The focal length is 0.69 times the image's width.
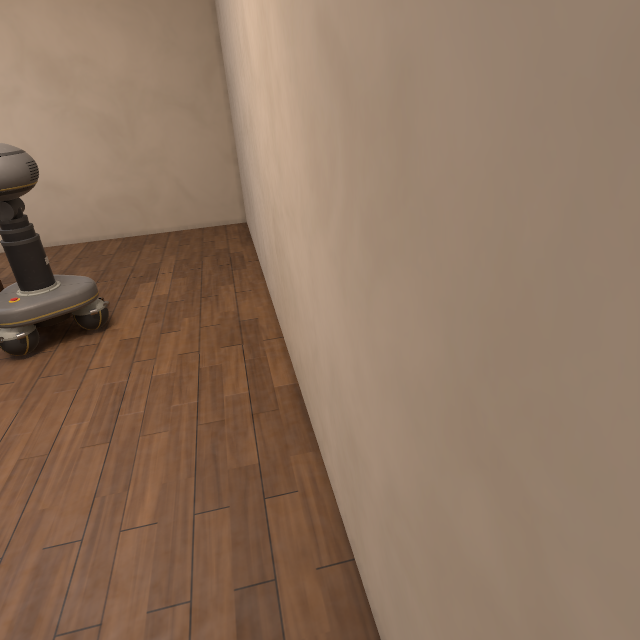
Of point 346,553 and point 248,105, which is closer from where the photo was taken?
point 346,553

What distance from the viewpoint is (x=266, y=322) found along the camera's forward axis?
2329 millimetres

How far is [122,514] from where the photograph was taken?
1294 millimetres

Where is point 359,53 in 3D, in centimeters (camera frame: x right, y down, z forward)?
(4.4, -30.0, 50.6)

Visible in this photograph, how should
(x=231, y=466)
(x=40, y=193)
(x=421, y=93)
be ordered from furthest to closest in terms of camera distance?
(x=40, y=193), (x=231, y=466), (x=421, y=93)

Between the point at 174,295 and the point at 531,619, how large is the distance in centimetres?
265.0

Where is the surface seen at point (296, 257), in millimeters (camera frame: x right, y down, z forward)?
(-67, -178, 1282)

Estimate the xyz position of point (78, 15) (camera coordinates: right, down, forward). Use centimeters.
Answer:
(-178.1, -224.6, 331.8)

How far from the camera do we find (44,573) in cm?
114.5

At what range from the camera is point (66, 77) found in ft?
11.355

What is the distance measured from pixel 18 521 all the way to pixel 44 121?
3.375m

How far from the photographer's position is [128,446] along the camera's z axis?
5.091 feet

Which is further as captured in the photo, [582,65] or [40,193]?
[40,193]

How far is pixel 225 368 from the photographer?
1.958m

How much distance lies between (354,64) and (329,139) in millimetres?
174

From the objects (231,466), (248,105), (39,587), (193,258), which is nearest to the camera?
(39,587)

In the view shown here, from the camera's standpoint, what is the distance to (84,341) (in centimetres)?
228.1

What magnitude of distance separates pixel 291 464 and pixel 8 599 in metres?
0.775

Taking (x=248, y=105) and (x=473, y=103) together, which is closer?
(x=473, y=103)

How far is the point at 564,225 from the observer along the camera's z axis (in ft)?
0.787

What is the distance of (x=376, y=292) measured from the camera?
58.8 centimetres

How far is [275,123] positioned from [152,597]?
1.256 meters

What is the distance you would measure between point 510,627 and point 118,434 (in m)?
1.528
